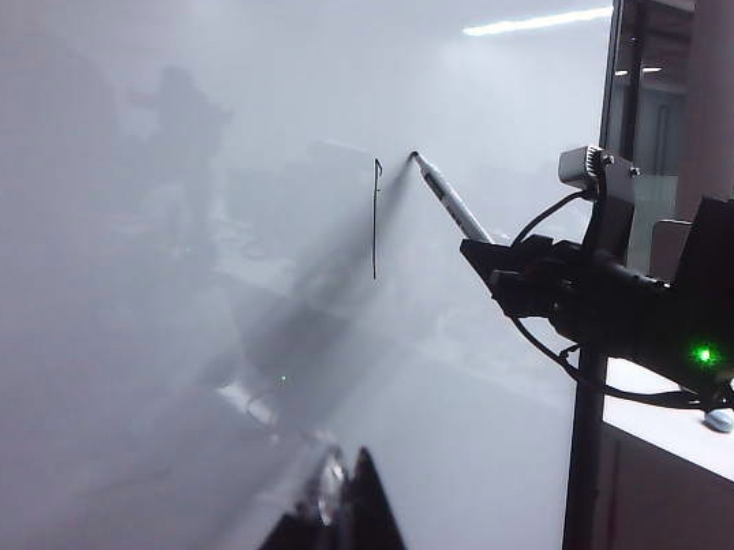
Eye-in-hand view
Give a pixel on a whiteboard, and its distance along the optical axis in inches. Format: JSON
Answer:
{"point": [164, 305], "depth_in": 16.0}
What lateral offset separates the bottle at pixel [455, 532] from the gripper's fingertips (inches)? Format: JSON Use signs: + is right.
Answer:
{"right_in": null}
